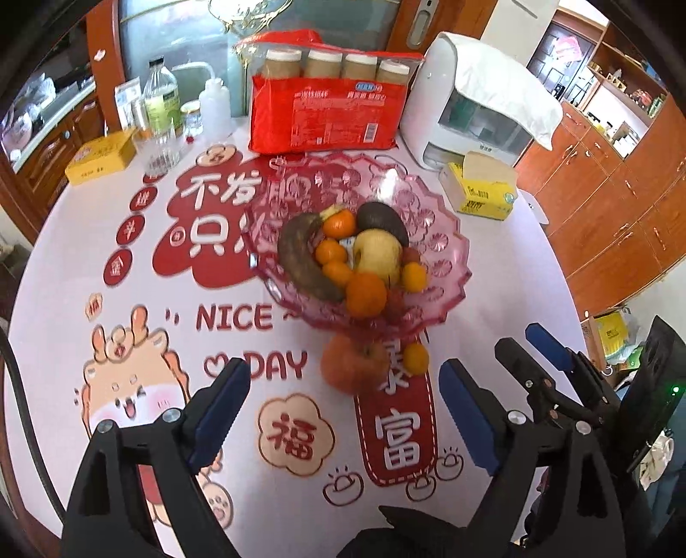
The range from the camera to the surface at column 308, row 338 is 29cm.
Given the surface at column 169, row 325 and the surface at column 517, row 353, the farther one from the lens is the surface at column 169, row 325.
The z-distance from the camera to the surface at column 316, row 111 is 36cm.
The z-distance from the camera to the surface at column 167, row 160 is 37cm.
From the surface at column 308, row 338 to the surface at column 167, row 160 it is 42cm.
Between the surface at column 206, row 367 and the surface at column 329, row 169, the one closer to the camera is the surface at column 206, row 367.
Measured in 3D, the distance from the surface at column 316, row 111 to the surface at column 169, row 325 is 39cm.
